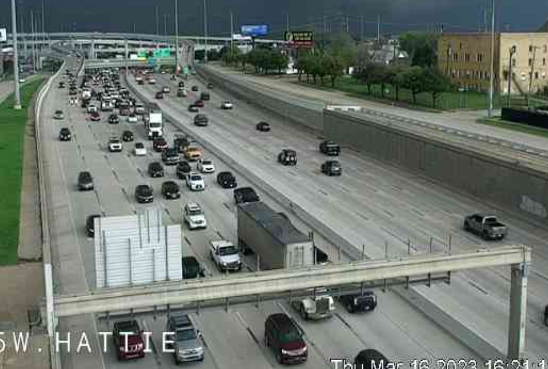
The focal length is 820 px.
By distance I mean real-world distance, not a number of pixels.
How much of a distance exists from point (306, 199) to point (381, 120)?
18.8 m

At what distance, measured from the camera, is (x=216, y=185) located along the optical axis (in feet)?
158

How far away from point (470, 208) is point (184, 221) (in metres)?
14.7

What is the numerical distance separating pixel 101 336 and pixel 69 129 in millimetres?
53401

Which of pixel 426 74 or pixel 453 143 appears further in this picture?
pixel 426 74

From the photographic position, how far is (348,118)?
2549 inches

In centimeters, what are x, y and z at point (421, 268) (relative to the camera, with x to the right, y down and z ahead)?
(382, 217, 2123)

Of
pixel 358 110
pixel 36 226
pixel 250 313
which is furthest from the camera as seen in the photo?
pixel 358 110

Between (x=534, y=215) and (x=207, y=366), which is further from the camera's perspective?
(x=534, y=215)

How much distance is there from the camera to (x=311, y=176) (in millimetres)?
51982

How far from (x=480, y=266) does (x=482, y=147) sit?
86.5 ft

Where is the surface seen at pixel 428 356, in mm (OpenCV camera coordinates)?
(4276, 4776, 22803)

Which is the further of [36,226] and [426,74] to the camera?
[426,74]

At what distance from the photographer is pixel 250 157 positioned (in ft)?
196

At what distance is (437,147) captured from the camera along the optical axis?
49419 mm

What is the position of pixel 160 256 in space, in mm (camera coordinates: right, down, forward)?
(-2824, 1799, 20421)

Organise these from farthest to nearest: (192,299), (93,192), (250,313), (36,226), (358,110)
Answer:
1. (358,110)
2. (93,192)
3. (36,226)
4. (250,313)
5. (192,299)

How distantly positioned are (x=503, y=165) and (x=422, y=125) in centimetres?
1700

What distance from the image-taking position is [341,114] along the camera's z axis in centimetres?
6668

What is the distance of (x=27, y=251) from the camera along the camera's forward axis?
31997 millimetres

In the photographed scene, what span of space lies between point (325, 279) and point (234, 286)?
241 cm

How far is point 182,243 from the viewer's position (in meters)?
34.7

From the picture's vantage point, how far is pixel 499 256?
22149 mm
